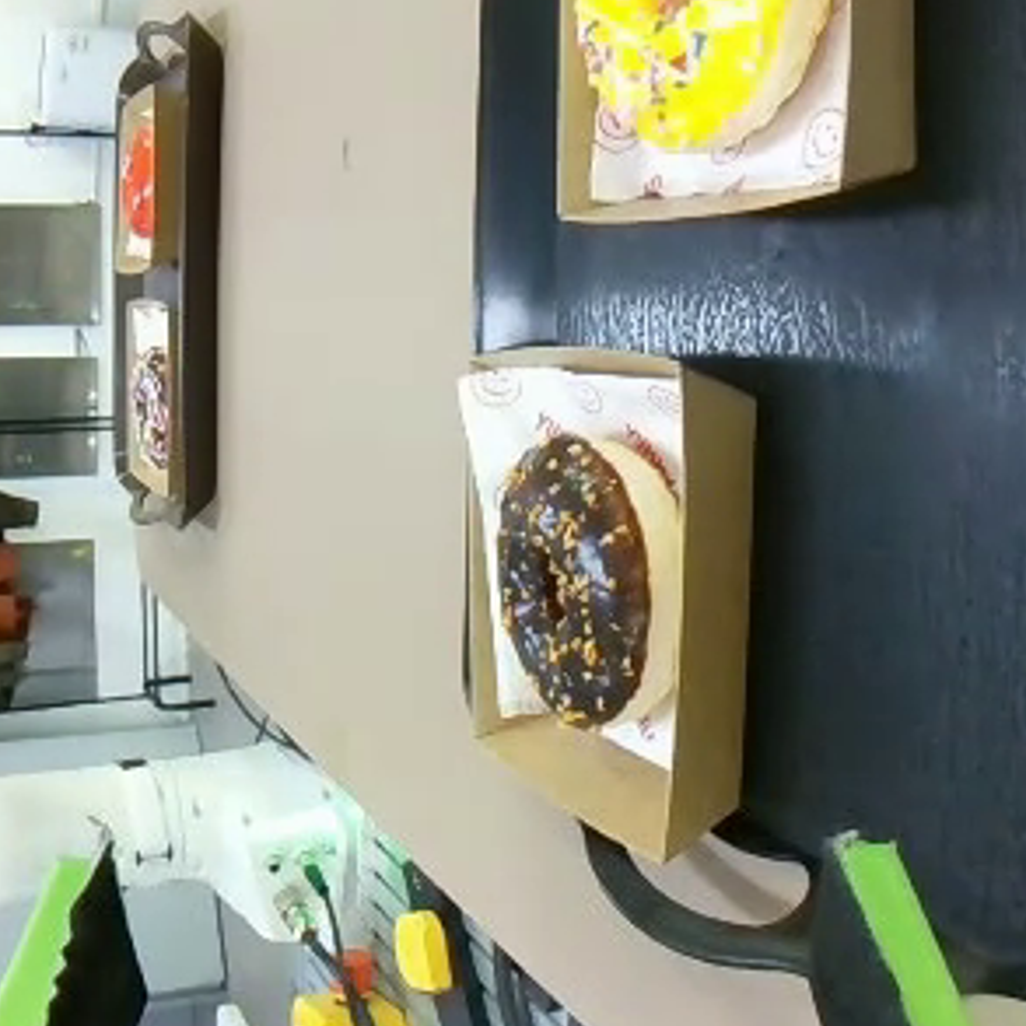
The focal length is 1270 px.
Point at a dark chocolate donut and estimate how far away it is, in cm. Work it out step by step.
Position in the image: (569, 534)
Edges: (574, 439), (574, 723)
Size in the image = 723 - 439 = 284 px
Actual size: about 9.0 cm
Depth = focal length * actual size / size in the image = 1270 * 9.0 / 284 = 40.2 cm
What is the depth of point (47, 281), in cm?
418.1
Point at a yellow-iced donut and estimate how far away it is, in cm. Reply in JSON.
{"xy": [702, 5], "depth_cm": 31.1}
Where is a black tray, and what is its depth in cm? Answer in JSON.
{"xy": [943, 330], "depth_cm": 29.1}
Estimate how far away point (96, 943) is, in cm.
12.3
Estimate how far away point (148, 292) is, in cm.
102.5
